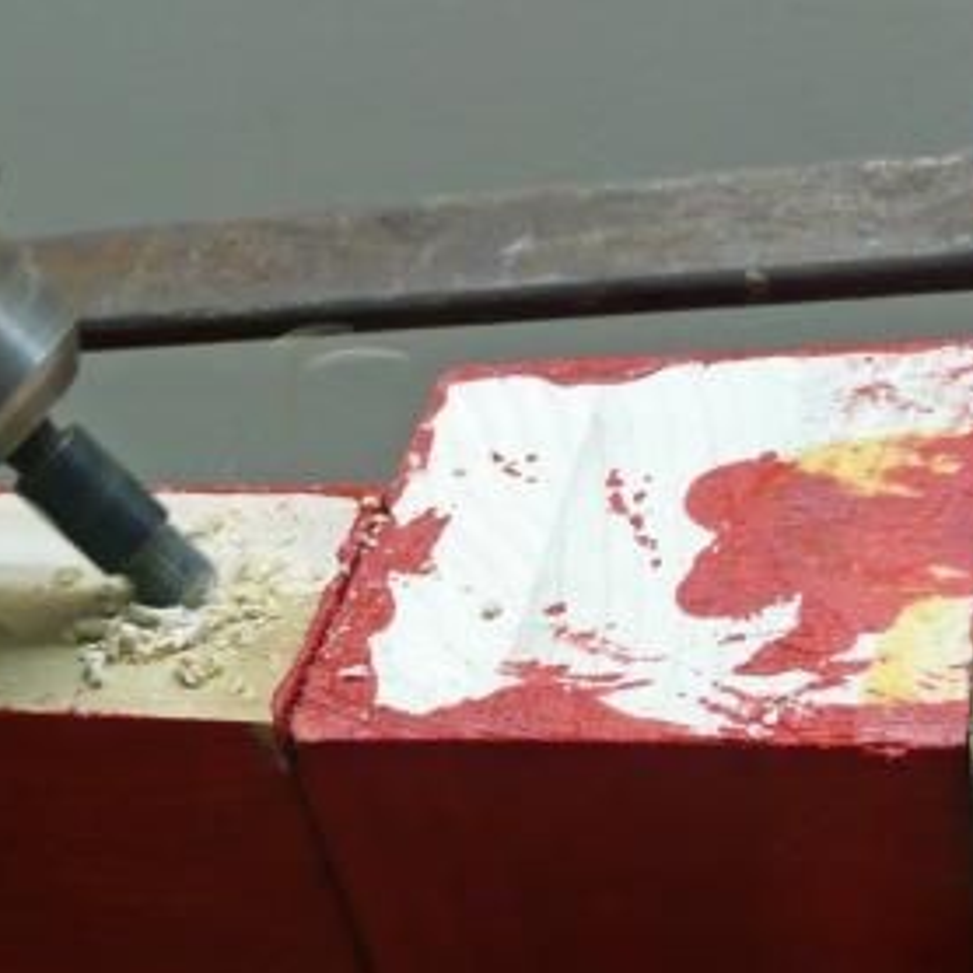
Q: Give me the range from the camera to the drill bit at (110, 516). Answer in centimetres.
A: About 30.3cm.
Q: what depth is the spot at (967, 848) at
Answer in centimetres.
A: About 25.2cm.
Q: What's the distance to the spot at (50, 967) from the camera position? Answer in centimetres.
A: About 33.1cm.
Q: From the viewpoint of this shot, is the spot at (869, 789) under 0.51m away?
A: Yes.
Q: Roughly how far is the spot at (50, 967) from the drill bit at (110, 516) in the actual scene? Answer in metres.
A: About 0.065m.
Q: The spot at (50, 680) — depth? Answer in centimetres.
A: About 29.8cm.
